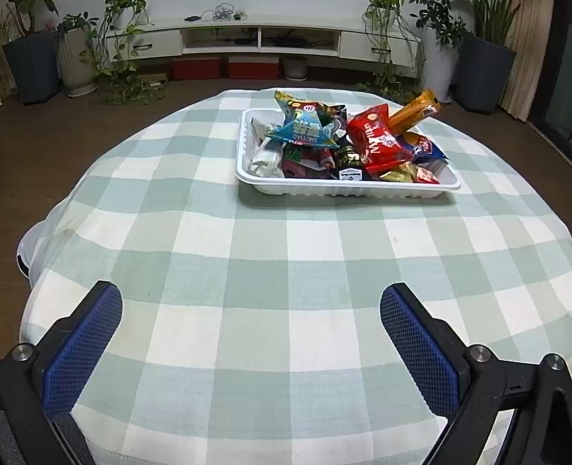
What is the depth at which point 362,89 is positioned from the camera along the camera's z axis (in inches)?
70.61

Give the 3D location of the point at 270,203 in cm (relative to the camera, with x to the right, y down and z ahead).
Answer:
(-1.6, -3.0, 33.1)

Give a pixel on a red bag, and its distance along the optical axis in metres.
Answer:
[378, 141], 0.343 metres

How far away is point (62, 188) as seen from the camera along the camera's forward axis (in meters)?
1.025

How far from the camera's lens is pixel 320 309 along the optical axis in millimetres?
247

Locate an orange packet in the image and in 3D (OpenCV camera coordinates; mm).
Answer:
(413,109), at (168, -152, 359)

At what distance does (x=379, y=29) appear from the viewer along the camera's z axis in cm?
154.3

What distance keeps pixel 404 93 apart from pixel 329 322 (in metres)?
1.932

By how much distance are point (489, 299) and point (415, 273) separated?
8.6cm

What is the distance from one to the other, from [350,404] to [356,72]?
7.108ft

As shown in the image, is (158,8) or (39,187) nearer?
(39,187)

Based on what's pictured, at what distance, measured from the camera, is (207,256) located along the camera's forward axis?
0.272 meters

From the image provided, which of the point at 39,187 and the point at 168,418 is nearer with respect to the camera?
the point at 168,418

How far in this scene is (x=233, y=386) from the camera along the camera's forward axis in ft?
0.640

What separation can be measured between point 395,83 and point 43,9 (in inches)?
96.72

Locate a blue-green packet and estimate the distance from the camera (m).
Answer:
(303, 129), 0.311 m

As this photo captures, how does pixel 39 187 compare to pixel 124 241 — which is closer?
pixel 124 241

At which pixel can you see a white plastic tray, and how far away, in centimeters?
(342,187), 32.3 centimeters

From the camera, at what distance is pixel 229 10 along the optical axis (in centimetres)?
161.7

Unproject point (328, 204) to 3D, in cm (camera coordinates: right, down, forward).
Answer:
(4.6, -3.0, 33.8)

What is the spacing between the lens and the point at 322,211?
330 mm
